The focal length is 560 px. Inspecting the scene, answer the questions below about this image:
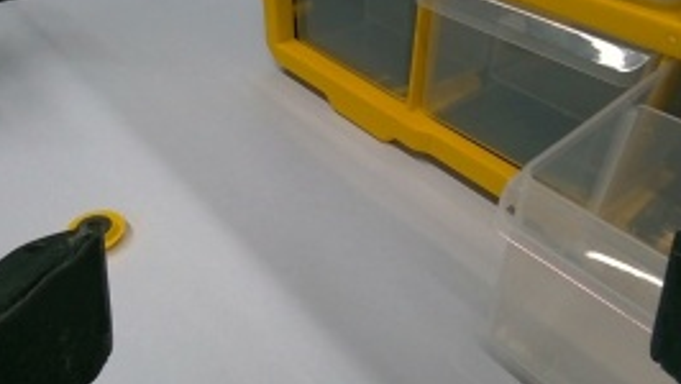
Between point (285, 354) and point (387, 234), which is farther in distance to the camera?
point (387, 234)

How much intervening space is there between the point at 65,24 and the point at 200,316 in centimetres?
35.7

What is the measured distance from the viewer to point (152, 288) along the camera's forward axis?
0.842 feet

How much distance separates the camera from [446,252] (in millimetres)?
276

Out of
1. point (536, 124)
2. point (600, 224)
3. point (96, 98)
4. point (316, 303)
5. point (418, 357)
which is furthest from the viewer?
point (96, 98)

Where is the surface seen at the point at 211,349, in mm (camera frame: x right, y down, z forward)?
(-55, 67, 232)

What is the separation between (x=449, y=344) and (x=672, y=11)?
0.152 m

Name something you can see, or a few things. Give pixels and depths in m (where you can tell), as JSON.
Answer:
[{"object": "drawer", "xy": [666, 216], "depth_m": 0.207}, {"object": "ring", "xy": [121, 229]}]

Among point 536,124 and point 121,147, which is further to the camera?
point 121,147

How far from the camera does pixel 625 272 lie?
13.9 centimetres

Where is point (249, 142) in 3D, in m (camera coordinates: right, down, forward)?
(-0.057, -0.031, 0.346)

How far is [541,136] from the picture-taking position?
27.2 centimetres

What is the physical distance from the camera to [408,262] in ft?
0.885

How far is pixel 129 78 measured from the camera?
1.335ft

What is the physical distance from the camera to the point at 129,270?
0.265 metres

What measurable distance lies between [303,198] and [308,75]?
11.3cm

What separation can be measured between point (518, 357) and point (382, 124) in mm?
176

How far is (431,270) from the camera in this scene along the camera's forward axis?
26.7cm
